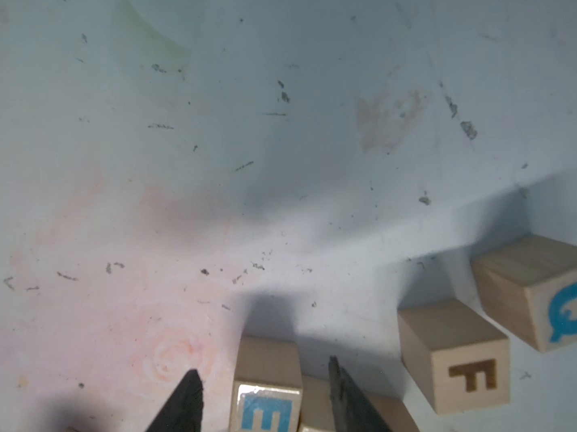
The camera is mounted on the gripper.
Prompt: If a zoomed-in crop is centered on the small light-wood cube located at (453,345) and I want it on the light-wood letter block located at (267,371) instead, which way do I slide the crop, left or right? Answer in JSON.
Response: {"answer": "left"}

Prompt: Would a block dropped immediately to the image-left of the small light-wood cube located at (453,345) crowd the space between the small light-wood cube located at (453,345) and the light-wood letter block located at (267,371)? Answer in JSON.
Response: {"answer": "yes"}

